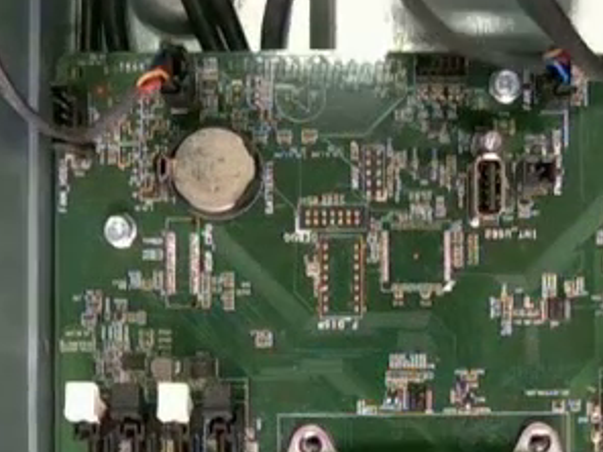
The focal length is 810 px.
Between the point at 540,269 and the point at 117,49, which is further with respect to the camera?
the point at 117,49

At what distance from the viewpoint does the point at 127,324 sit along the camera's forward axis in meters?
0.203

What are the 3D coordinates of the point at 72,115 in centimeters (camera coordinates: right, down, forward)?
(-5.3, -2.6, 20.1)

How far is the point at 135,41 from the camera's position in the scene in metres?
0.228

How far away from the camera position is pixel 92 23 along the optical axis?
0.736 feet

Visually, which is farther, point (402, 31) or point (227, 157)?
point (402, 31)

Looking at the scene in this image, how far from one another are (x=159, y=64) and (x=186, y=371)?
72 millimetres

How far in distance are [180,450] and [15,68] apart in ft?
0.315

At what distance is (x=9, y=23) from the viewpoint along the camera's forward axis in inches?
7.66

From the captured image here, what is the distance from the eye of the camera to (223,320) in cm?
20.0

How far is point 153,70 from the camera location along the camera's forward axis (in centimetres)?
18.6

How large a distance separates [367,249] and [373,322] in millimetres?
18

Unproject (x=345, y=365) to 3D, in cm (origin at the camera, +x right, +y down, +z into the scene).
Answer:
(1.1, 3.4, 19.6)

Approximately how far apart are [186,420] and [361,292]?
51 mm

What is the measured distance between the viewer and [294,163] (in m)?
0.202

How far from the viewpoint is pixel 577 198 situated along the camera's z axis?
194 mm

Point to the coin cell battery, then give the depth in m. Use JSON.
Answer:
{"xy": [214, 172], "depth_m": 0.197}
